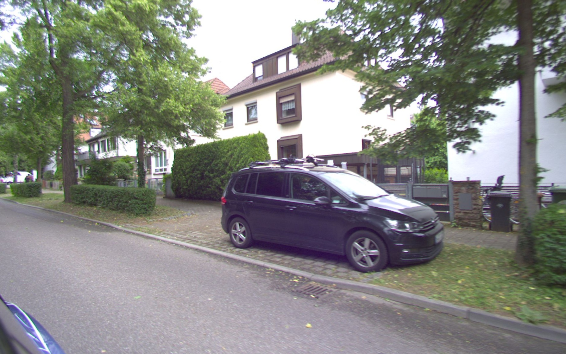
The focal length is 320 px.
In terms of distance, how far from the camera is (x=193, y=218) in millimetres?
10685

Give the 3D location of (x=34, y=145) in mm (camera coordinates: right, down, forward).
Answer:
(-16889, -2104, 21628)

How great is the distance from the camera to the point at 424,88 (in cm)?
413

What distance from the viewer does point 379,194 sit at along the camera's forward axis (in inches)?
210

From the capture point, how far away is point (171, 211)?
12250 millimetres

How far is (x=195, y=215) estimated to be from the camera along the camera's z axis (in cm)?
1153

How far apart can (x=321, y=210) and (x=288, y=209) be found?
0.72 m

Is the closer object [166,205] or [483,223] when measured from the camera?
[483,223]

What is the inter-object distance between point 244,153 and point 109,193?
5240mm

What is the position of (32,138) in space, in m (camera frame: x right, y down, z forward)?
(-17.40, -2.57, 22.02)

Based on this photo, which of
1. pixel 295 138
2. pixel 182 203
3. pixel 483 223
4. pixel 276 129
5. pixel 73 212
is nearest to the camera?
pixel 483 223

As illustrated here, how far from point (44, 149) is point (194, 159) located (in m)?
14.8

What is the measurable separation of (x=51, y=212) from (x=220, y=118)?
30.3ft

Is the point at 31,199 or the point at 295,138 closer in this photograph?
the point at 295,138

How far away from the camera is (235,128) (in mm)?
21801

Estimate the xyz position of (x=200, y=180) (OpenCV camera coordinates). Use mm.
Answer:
(-3997, 179, 15424)

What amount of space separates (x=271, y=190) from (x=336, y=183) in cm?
157

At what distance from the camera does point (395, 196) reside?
5636mm

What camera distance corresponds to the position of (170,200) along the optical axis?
1747 centimetres

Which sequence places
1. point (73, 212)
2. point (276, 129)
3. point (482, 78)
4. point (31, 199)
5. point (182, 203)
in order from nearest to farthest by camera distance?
point (482, 78), point (73, 212), point (182, 203), point (276, 129), point (31, 199)

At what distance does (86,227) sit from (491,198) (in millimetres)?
11277

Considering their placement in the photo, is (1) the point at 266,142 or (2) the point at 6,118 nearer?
(1) the point at 266,142

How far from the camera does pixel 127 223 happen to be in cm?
996
